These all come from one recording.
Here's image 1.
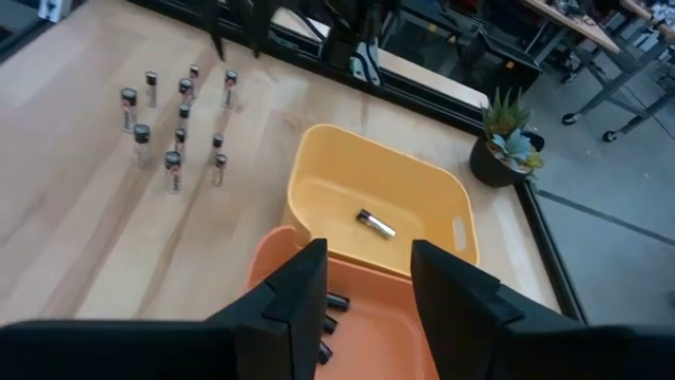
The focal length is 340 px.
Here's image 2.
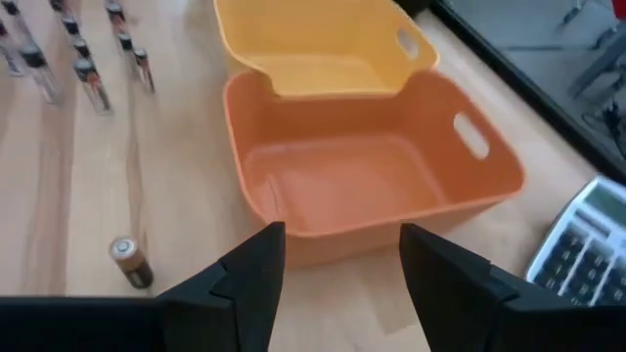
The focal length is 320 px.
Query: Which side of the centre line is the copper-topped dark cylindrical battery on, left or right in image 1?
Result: left
